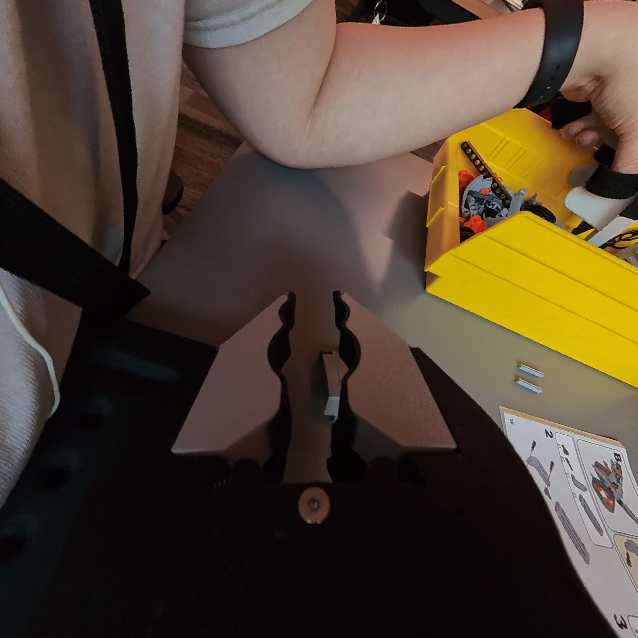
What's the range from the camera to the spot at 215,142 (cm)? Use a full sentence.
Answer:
In camera coordinates, the spot at 215,142 has a depth of 138.2 centimetres.
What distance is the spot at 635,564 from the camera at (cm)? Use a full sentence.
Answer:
The estimated depth of the spot at 635,564 from the camera is 17.6 centimetres.
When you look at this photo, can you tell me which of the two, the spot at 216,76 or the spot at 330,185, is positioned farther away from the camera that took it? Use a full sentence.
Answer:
Between the spot at 216,76 and the spot at 330,185, the one lying at greater depth is the spot at 330,185.
